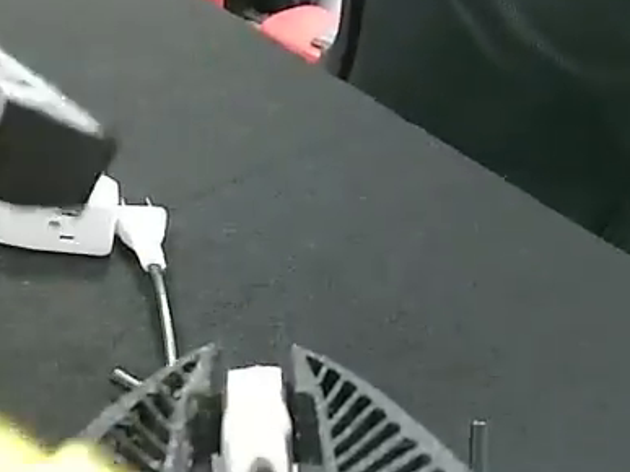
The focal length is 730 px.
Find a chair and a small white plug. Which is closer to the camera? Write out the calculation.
Chair: pixel (565, 70), depth: about 58.8 cm
Small white plug: pixel (249, 437), depth: about 11.9 cm
Comparison: 11.9 < 58.8
Closer: small white plug
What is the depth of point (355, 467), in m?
0.10
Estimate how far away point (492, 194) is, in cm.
44.2
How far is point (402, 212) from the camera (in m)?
0.40
